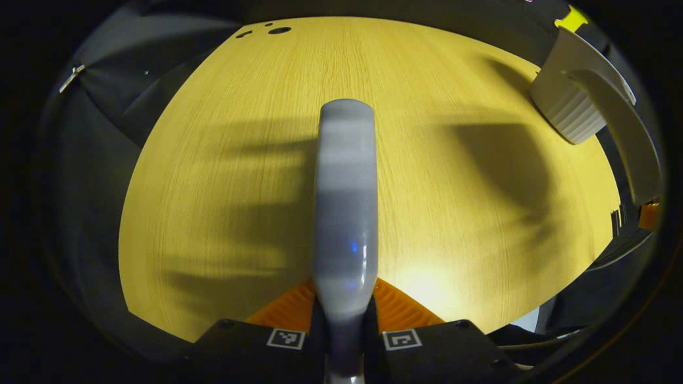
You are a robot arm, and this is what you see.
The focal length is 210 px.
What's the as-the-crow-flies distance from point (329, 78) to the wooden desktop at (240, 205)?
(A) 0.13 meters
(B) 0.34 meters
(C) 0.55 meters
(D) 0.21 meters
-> D
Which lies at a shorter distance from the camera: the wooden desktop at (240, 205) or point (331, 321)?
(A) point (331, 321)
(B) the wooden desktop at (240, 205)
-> A
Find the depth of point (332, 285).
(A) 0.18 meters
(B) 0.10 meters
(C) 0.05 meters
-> B
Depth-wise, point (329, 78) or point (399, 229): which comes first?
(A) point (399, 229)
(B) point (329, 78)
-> A
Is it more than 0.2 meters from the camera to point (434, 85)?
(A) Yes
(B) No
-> A
